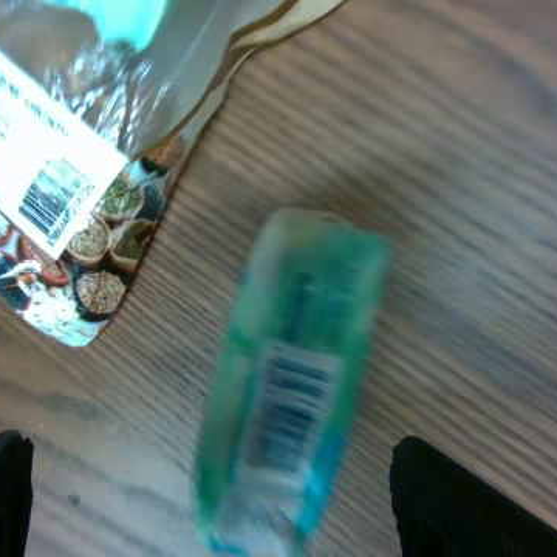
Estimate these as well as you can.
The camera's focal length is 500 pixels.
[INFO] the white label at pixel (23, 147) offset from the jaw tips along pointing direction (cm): 6.5
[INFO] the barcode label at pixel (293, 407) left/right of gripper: right
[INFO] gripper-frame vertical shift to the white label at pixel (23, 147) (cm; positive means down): -4.7
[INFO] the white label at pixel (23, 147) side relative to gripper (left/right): left
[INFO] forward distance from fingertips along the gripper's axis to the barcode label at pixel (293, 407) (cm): 1.3
